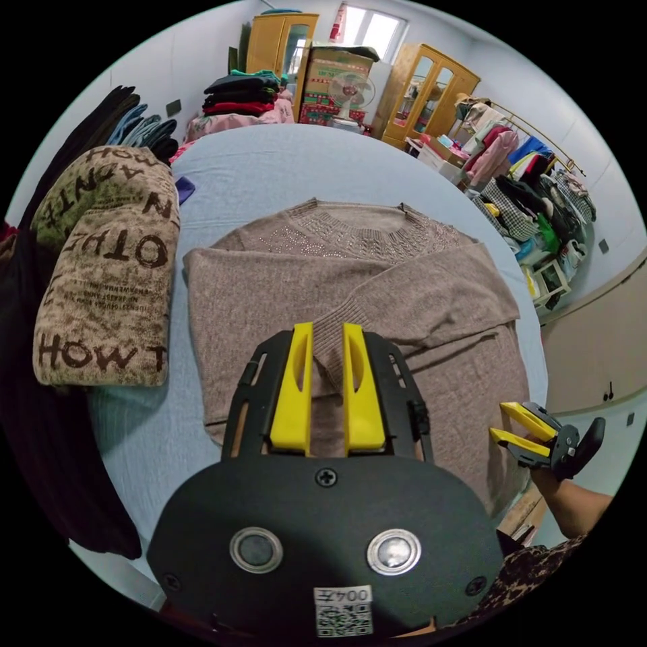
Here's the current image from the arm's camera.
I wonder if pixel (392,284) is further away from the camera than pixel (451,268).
no
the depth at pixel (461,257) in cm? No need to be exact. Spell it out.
thirty-one centimetres
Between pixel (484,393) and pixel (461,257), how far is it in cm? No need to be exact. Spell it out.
twenty-six centimetres
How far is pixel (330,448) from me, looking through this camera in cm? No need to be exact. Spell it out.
eighteen centimetres
